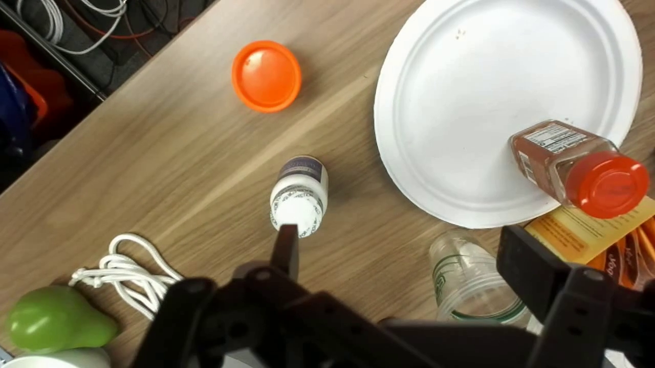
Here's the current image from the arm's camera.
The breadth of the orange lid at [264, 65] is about 50 millimetres.
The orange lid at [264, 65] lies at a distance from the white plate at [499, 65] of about 197 millimetres.
